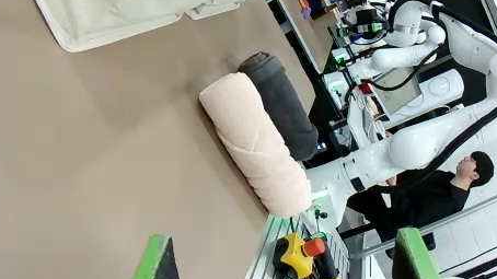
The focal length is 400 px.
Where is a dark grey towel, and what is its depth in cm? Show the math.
Position in the image: (279, 106)
Edges: (252, 56), (315, 154)
Size in the image = √((315 − 252)² + (154 − 56)²) = 117 px
Physical size ≈ 20.5 cm
Depth = focal length × physical size ÷ size in the image = 400 × 20.5 ÷ 117 = 70.1 cm
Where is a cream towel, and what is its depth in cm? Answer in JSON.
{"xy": [255, 146], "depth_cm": 52.2}
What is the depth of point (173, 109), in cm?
46.7
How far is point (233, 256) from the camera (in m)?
0.447
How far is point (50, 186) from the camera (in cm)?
26.5
